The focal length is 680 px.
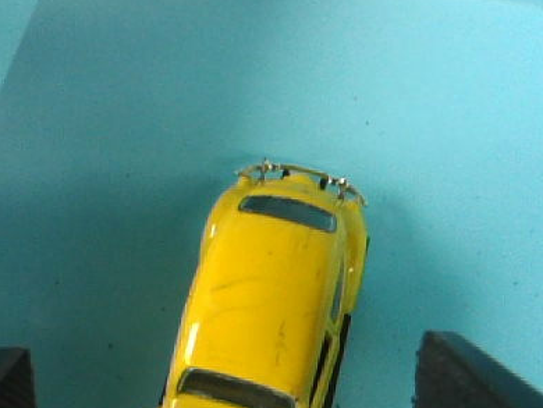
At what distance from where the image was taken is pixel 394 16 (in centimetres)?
26.4

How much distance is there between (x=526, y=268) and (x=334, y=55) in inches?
4.00

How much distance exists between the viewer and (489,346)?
215 mm

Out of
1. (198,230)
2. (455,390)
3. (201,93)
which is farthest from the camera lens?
(201,93)

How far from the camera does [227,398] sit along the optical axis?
17.2 cm

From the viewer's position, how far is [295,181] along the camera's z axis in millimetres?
211

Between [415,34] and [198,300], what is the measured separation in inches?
5.46

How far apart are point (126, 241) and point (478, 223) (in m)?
0.119

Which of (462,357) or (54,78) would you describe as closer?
(462,357)

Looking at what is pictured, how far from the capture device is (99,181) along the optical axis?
24.3cm

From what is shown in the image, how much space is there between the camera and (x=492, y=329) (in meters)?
0.217

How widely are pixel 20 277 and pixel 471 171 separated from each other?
0.520 ft

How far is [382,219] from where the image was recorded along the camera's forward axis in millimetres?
234

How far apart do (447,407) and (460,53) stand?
18.2 cm

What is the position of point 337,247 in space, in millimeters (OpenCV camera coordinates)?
(18, 12, 191)

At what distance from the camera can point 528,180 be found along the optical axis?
0.771 ft

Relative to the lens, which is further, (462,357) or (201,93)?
(201,93)

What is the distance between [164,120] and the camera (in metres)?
0.250

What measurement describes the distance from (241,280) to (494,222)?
0.315 ft

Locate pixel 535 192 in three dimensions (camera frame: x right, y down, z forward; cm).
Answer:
(8.8, -0.4, 23.3)

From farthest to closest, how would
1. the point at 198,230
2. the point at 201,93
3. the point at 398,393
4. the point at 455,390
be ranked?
the point at 201,93
the point at 198,230
the point at 398,393
the point at 455,390

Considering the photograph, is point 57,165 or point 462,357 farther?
point 57,165

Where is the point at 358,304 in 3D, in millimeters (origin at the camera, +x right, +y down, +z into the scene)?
(28, 32, 221)
